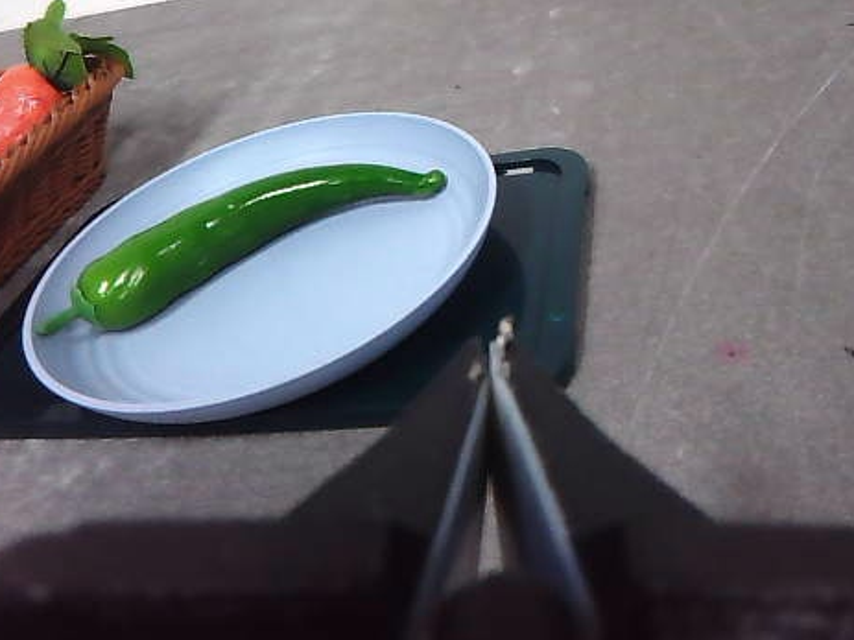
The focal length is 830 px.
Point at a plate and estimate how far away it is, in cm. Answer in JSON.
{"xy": [294, 318], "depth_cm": 33.6}
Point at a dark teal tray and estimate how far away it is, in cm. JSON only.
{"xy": [526, 268], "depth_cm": 33.6}
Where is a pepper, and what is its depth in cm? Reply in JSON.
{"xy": [130, 284], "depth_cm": 34.4}
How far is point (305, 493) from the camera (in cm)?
27.1
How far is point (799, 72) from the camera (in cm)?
42.1
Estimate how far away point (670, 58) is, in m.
0.470
